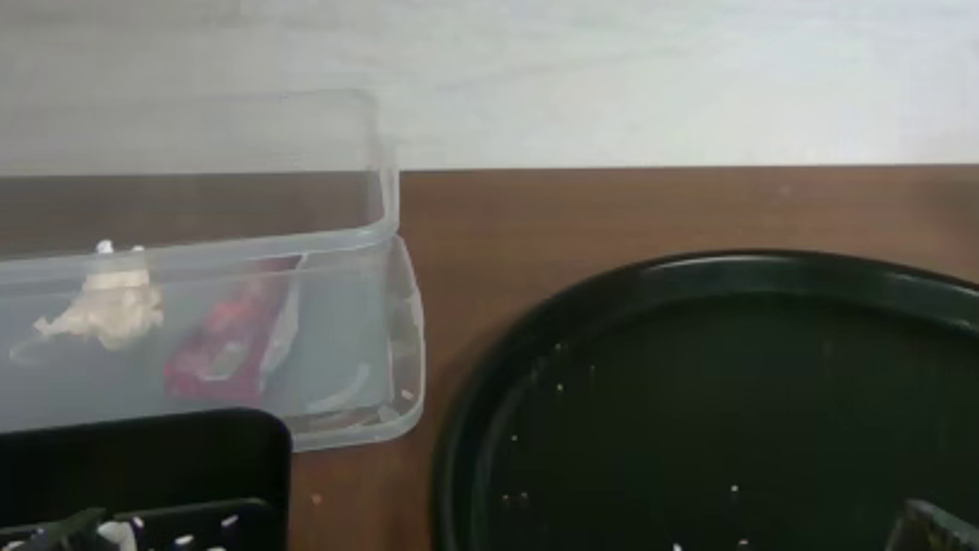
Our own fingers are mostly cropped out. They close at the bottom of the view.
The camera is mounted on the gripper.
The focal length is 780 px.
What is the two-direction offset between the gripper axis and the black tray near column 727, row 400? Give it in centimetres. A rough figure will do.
You'd move 10 centimetres right and 15 centimetres down.
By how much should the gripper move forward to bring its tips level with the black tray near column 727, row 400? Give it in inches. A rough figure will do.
9 inches along the approach axis.
